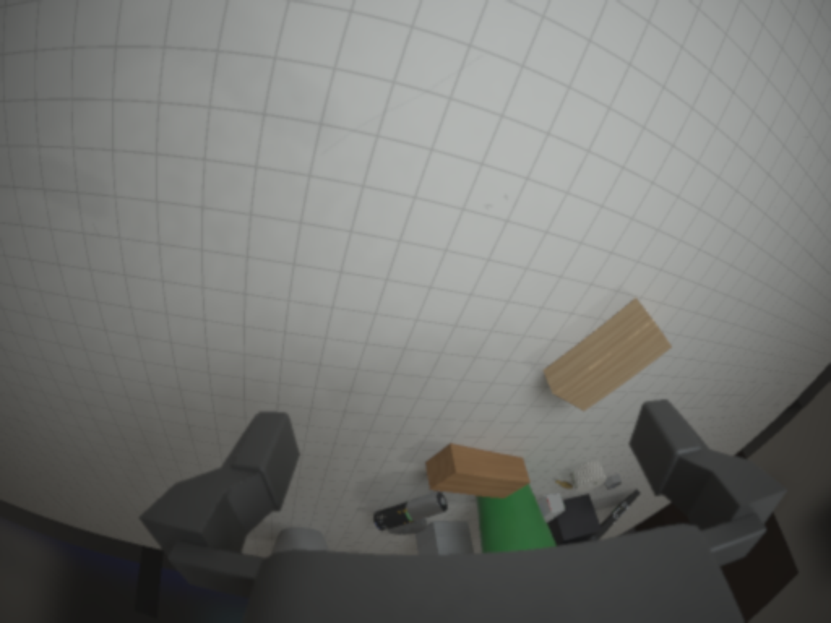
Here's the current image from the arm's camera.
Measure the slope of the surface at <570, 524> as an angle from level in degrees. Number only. 90
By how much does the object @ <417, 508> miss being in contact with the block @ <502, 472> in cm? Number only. 4
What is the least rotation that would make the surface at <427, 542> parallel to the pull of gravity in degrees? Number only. 0
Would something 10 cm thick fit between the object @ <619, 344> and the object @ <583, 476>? Yes.
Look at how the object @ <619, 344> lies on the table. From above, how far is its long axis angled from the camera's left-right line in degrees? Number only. 49
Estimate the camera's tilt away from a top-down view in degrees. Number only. 42
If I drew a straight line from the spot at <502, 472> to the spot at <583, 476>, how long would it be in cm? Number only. 12
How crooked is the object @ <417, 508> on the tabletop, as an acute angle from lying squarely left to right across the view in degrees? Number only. 32
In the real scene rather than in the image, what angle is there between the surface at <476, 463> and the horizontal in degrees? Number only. 90
